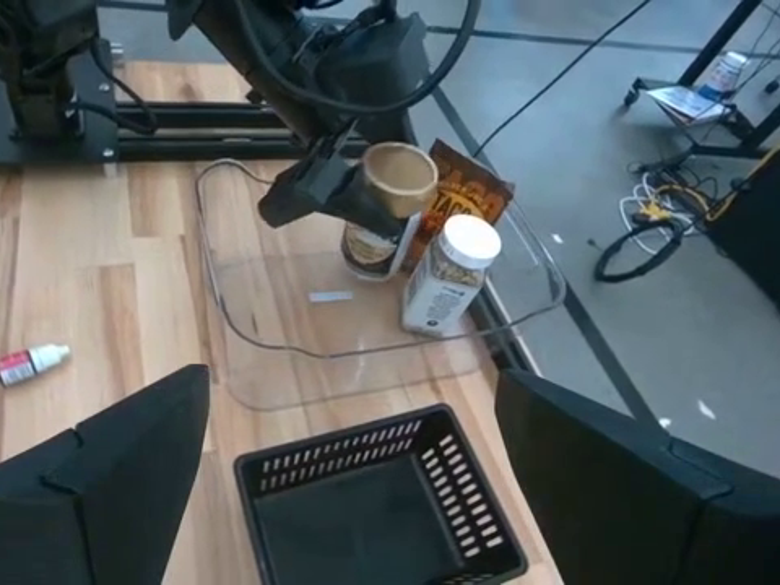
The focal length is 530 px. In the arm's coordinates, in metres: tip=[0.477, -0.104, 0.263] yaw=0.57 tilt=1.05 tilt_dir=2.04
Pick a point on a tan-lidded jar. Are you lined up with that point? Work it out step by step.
Tan-lidded jar: pixel (392, 173)
Where the gripper would land if lowered vertically: below the image
Gap right in the image ~ 0.073 m
Gap up in the image ~ 0.268 m
Image right, in the arm's axes = (cos(yaw), sin(yaw)) = (cos(0.57), sin(0.57)) = (0.842, 0.540)
Image up, in the arm's axes = (-sin(yaw), cos(yaw)) = (-0.540, 0.842)
Move = gap right * image right + gap up * image up = 0.073 * (0.842, 0.540) + 0.268 * (-0.540, 0.842) = (-0.083, 0.265) m
Target = tip + move = (0.477, -0.104) + (-0.083, 0.265) = (0.394, 0.161) m
Distance to move = sqrt((-0.083)**2 + 0.265**2) = 0.278 m
Lined up (within 0.02 m)? 0.278 >= 0.02, so no
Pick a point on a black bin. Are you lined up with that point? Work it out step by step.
Black bin: pixel (368, 488)
Where the gripper would land if lowered vertically: below the image
Gap right in the image ~ 0.077 m
Gap up in the image ~ 0.076 m
Image right, in the arm's axes = (cos(yaw), sin(yaw)) = (cos(0.57), sin(0.57)) = (0.842, 0.540)
Image up, in the arm's axes = (-sin(yaw), cos(yaw)) = (-0.540, 0.842)
Move = gap right * image right + gap up * image up = 0.077 * (0.842, 0.540) + 0.076 * (-0.540, 0.842) = (0.024, 0.106) m
Target = tip + move = (0.477, -0.104) + (0.024, 0.106) = (0.501, 0.002) m
Distance to move = sqrt(0.024**2 + 0.106**2) = 0.109 m
Lined up (within 0.02 m)? 0.109 >= 0.02, so no
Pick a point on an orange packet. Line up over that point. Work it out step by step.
Orange packet: pixel (465, 182)
Where the gripper would land if lowered vertically: below the image
Gap right in the image ~ 0.141 m
Gap up in the image ~ 0.291 m
Image right, in the arm's axes = (cos(yaw), sin(yaw)) = (cos(0.57), sin(0.57)) = (0.842, 0.540)
Image up, in the arm's axes = (-sin(yaw), cos(yaw)) = (-0.540, 0.842)
Move = gap right * image right + gap up * image up = 0.141 * (0.842, 0.540) + 0.291 * (-0.540, 0.842) = (-0.038, 0.321) m
Target = tip + move = (0.477, -0.104) + (-0.038, 0.321) = (0.439, 0.217) m
Distance to move = sqrt((-0.038)**2 + 0.321**2) = 0.323 m
Lined up already (within 0.02 m)? 0.323 >= 0.02, so no
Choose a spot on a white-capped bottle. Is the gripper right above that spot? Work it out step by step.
White-capped bottle: pixel (452, 268)
Where the gripper would land if lowered vertically: below the image
Gap right in the image ~ 0.124 m
Gap up in the image ~ 0.209 m
Image right, in the arm's axes = (cos(yaw), sin(yaw)) = (cos(0.57), sin(0.57)) = (0.842, 0.540)
Image up, in the arm's axes = (-sin(yaw), cos(yaw)) = (-0.540, 0.842)
Move = gap right * image right + gap up * image up = 0.124 * (0.842, 0.540) + 0.209 * (-0.540, 0.842) = (-0.008, 0.243) m
Target = tip + move = (0.477, -0.104) + (-0.008, 0.243) = (0.469, 0.139) m
Distance to move = sqrt((-0.008)**2 + 0.243**2) = 0.243 m
Lined up (within 0.02 m)? 0.243 >= 0.02, so no
